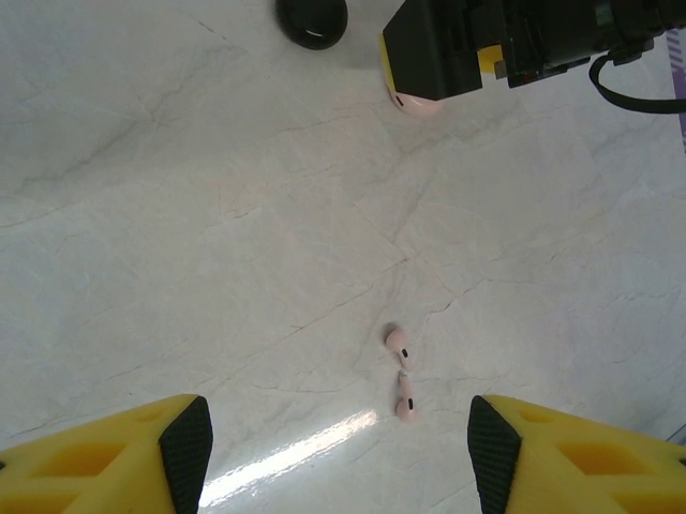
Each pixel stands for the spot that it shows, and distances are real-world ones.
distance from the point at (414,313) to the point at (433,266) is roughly 4.1 centimetres
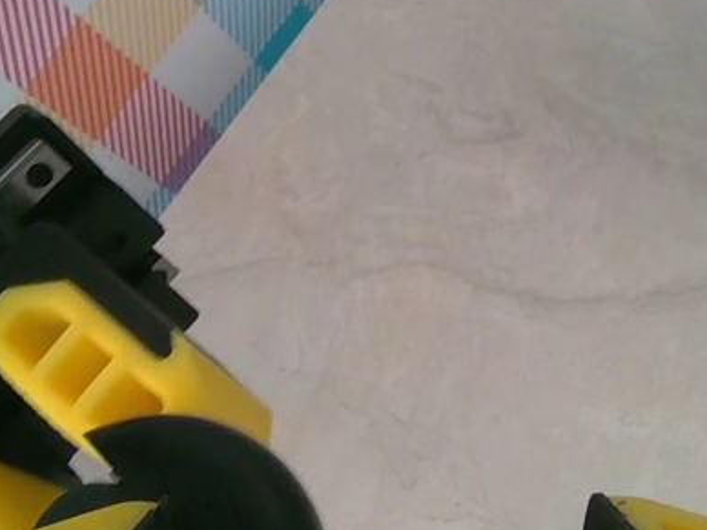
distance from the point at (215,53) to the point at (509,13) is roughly 33.4 centimetres
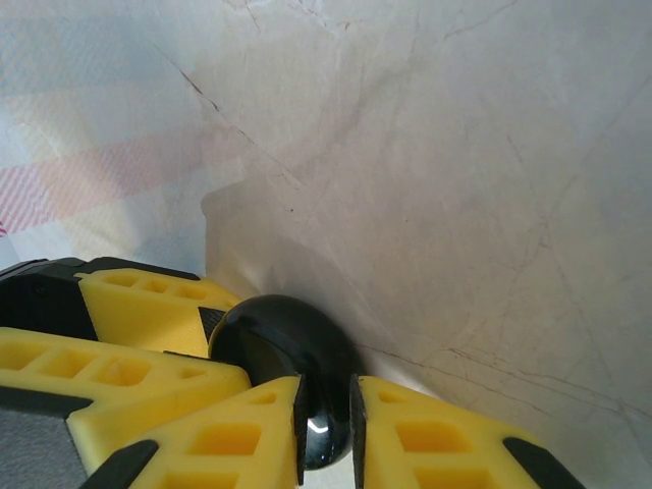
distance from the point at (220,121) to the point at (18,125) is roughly 22.4 centimetres
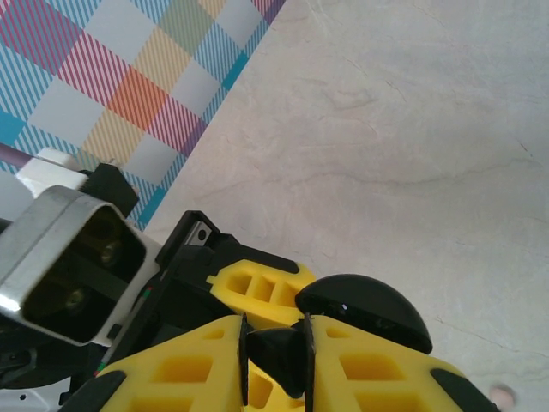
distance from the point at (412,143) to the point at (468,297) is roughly 18.8 centimetres
